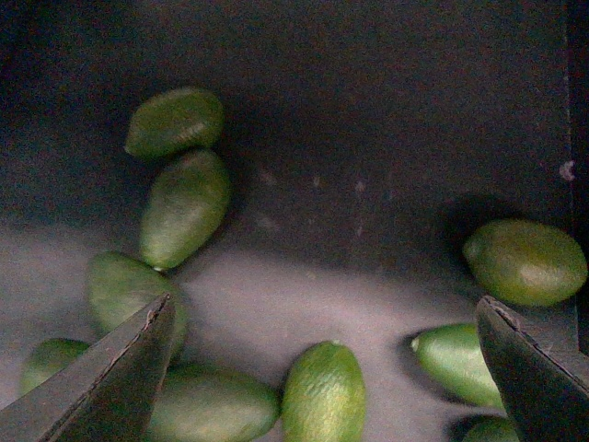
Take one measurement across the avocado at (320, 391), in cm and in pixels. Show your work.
Physical span ~ 5.6 cm
Edge pixels: (282, 391), (365, 391)
Span in the image = 365 - 282 = 83 px
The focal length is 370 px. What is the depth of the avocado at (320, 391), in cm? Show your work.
Distance = focal length * physical span / span in the image = 370 * 5.6 / 83 = 25.0 cm
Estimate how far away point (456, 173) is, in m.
0.34
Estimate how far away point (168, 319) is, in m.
0.10
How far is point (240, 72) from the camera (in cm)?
35.4
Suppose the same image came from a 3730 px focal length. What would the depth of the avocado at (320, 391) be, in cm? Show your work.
Distance = focal length * physical span / span in the image = 3730 * 5.6 / 83 = 251.7 cm
